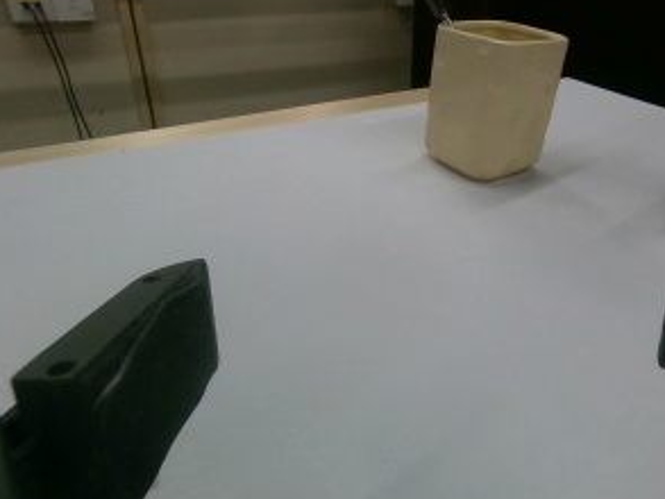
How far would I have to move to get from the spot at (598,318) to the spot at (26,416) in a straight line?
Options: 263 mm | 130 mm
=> 263 mm
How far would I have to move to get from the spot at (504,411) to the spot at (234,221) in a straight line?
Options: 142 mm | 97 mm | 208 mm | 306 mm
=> 208 mm
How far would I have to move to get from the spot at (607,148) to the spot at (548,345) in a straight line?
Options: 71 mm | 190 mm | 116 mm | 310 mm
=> 310 mm
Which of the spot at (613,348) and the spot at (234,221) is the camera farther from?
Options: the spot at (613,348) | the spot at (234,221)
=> the spot at (234,221)
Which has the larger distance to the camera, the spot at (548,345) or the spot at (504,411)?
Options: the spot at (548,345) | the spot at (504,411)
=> the spot at (548,345)
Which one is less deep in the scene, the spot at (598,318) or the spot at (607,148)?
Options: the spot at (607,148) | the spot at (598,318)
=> the spot at (598,318)
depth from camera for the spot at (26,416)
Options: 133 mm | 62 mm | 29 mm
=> 62 mm
